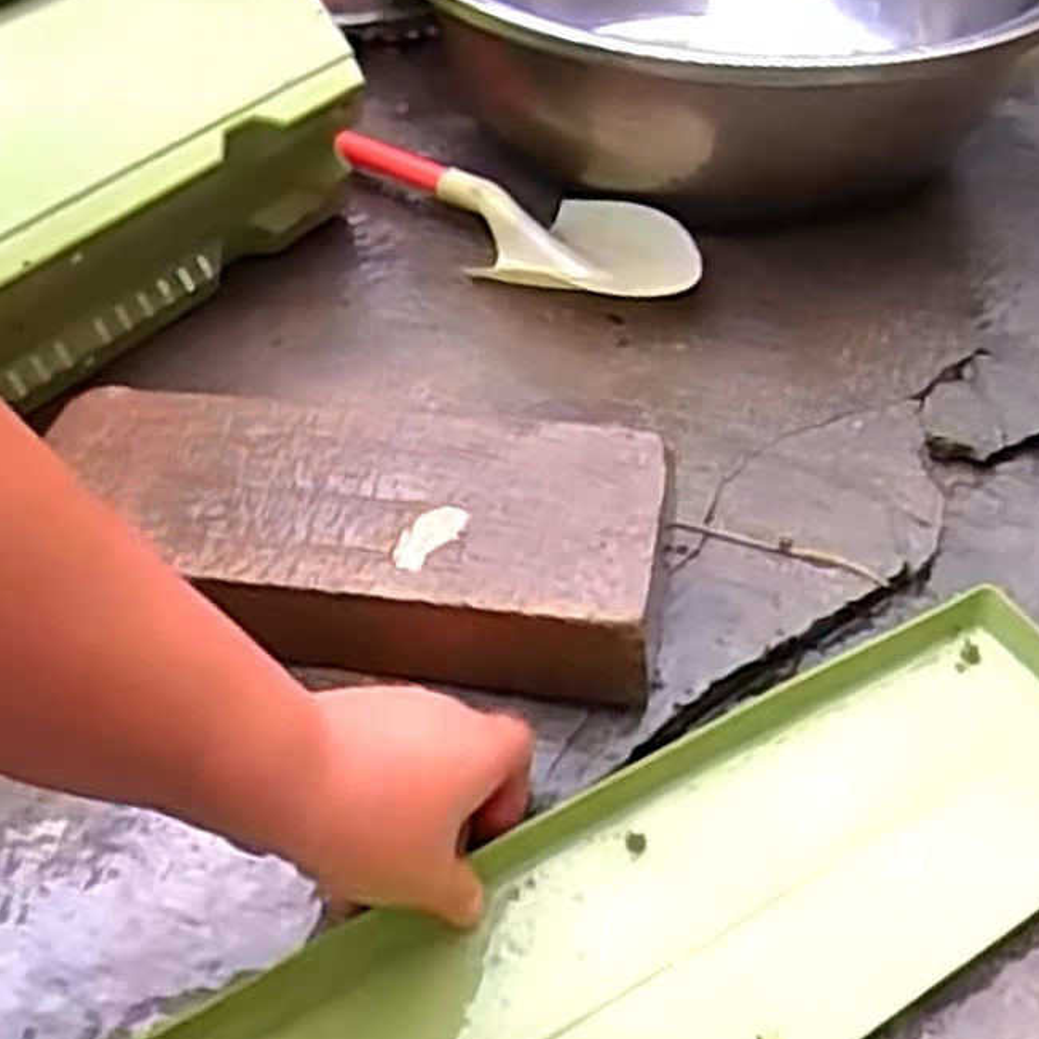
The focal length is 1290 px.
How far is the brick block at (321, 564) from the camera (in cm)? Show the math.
Edges: (47, 438), (670, 489)
Actual size ≈ 28.6 cm
Size in pixels = √((670 - 47)² + (489 - 438)²) = 625 px
Depth = focal length × actual size / size in pixels = 1290 × 28.6 / 625 = 59.0 cm
